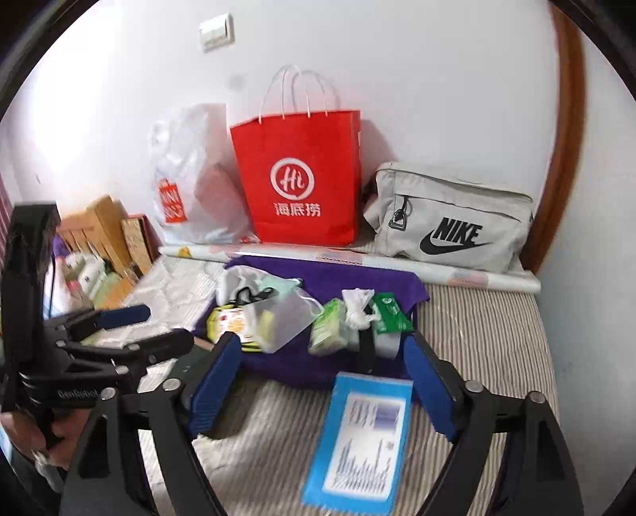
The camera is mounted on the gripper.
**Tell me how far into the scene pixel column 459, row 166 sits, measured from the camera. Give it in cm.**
roughly 44.6 centimetres

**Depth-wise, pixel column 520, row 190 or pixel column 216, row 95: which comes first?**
pixel column 520, row 190

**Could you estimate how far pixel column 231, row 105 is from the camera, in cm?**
roughly 44.4 centimetres

